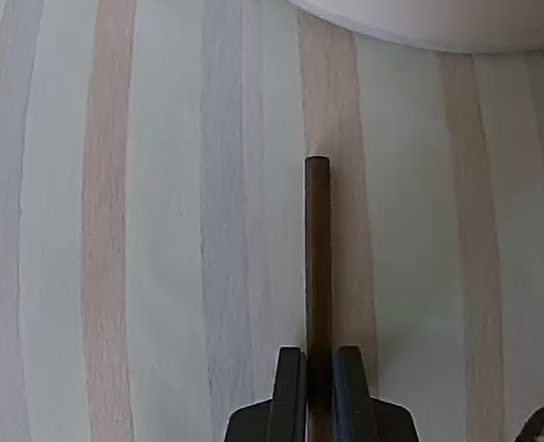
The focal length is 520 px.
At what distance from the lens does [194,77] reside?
0.14 metres

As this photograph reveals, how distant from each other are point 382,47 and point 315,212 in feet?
0.16

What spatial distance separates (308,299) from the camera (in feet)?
0.41

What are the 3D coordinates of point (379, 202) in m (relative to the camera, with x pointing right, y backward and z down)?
(0.027, -0.126, -0.005)

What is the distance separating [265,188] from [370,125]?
31 mm

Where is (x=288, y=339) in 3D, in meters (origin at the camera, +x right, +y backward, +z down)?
(0.004, -0.124, 0.029)

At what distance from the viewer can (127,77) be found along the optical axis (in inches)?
5.48

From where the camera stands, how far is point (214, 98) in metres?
0.14

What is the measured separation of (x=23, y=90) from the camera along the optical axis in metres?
0.14

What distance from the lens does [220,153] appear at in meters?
0.13

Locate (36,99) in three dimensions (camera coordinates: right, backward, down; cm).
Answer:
(-7.2, -14.2, -3.6)

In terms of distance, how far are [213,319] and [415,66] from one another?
0.277 feet

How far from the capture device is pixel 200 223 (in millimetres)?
130

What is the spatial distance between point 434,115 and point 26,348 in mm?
128

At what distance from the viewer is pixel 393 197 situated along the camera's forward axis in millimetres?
126

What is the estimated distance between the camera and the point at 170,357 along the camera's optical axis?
0.13m

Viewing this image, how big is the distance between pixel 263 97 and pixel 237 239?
38mm

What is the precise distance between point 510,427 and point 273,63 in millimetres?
115
